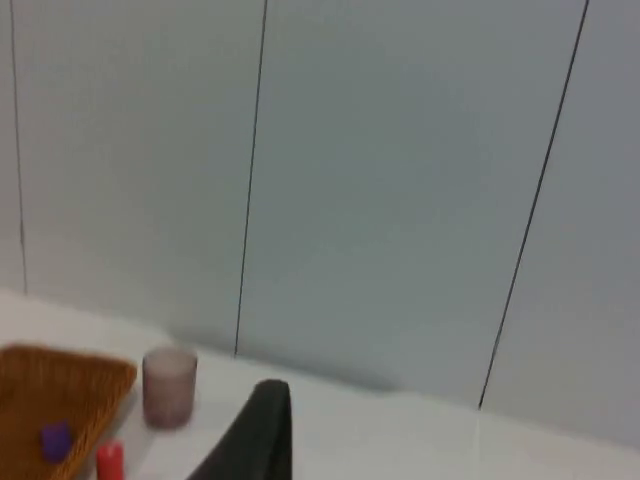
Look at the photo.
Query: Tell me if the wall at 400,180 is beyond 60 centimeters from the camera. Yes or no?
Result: yes
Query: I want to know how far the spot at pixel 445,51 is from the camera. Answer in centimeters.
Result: 77.2 centimeters
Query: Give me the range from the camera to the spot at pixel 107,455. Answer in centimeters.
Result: 66.2 centimeters
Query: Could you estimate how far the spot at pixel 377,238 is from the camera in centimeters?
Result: 88.6 centimeters
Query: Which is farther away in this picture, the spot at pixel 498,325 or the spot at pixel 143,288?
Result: the spot at pixel 143,288
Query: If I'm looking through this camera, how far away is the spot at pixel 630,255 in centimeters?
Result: 80.1 centimeters
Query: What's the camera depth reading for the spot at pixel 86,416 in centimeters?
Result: 81.7 centimeters
